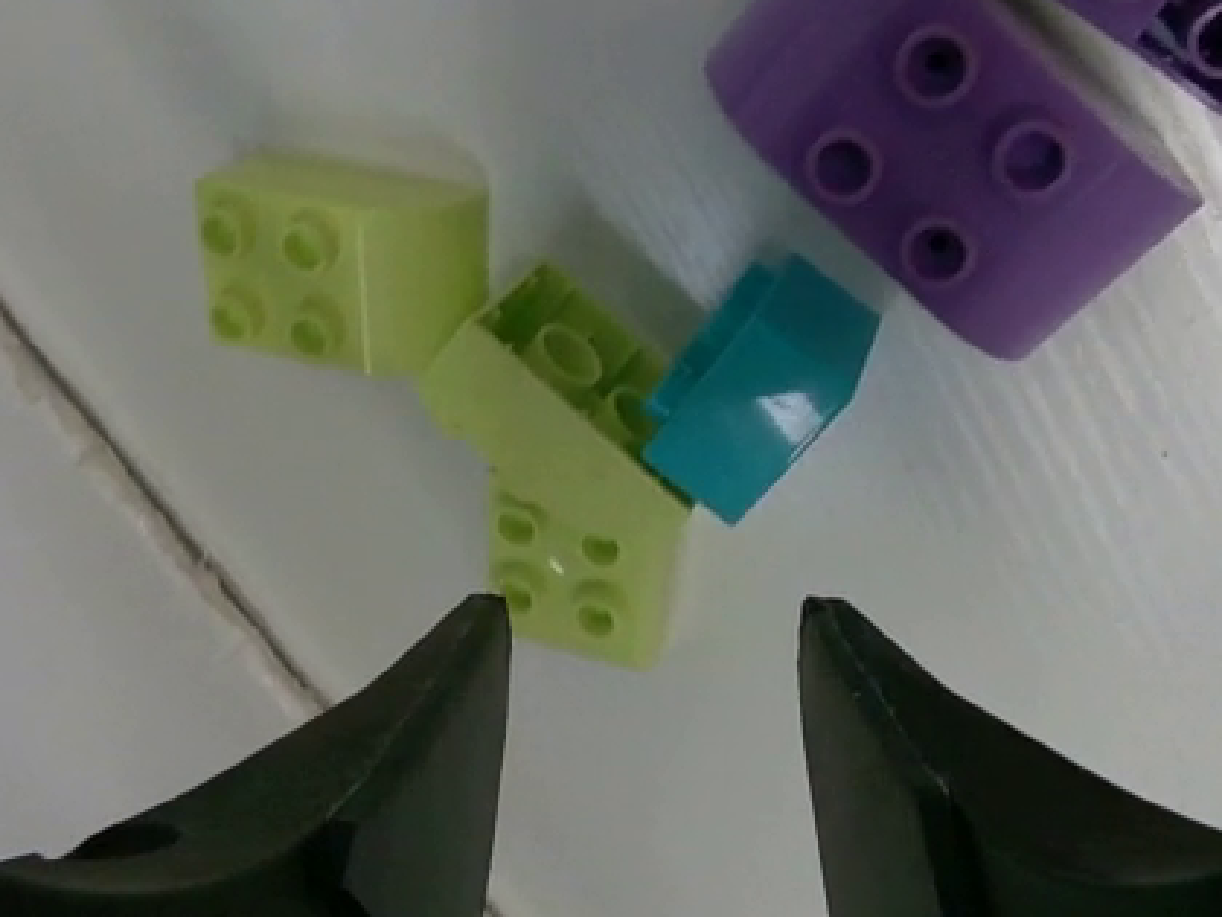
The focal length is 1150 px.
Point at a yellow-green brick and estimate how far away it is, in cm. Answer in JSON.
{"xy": [338, 263], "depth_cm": 19.5}
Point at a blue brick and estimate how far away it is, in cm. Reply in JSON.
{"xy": [772, 368], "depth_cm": 17.0}
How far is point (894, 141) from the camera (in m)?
0.142
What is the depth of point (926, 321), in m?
0.191
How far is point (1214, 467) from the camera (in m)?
0.188
